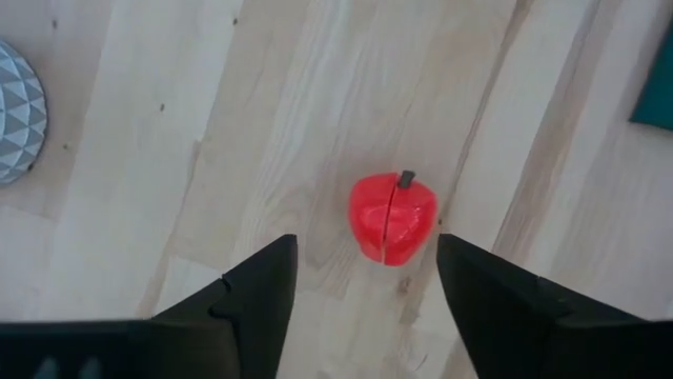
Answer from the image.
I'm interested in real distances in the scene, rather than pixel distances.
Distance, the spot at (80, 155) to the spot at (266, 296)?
26.3 cm

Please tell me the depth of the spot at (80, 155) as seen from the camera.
25.8 cm

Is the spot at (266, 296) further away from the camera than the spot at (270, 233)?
no

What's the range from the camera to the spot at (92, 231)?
26.3 cm

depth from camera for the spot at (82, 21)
24.8 cm

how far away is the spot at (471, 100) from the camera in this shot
24.3 cm

